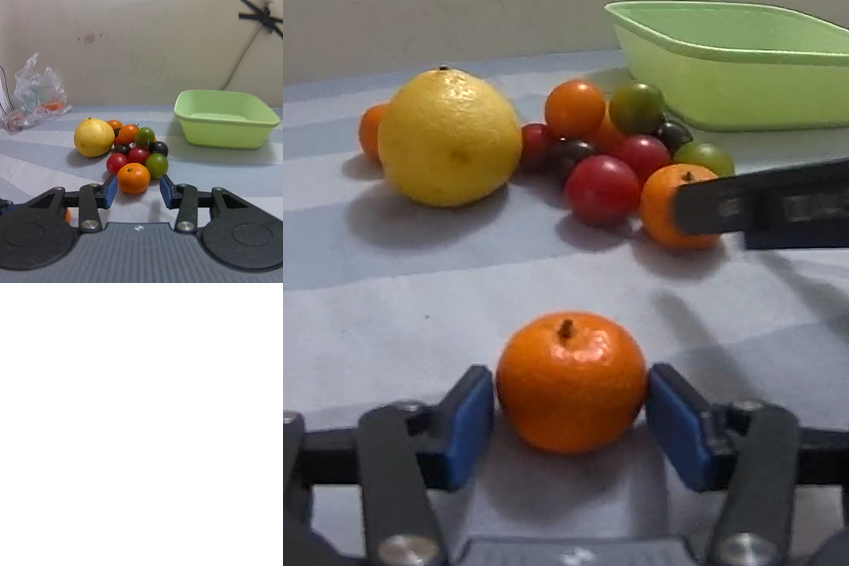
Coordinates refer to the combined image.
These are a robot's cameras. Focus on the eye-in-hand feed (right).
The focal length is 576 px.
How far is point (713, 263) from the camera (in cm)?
23.1
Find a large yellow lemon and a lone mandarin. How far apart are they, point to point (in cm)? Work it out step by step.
Large yellow lemon: pixel (448, 135), depth ≈ 22.9 cm
Lone mandarin: pixel (571, 383), depth ≈ 13.4 cm
Gap in the image plane ≈ 9.3 cm
Depth gap = 22.9 − 13.4 = 9.5 cm
Total distance = √(gap in the image plane² + depth gap²) = √(9.3² + 9.5²) = 13.3 cm
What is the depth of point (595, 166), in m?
0.240
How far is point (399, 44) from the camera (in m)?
0.460
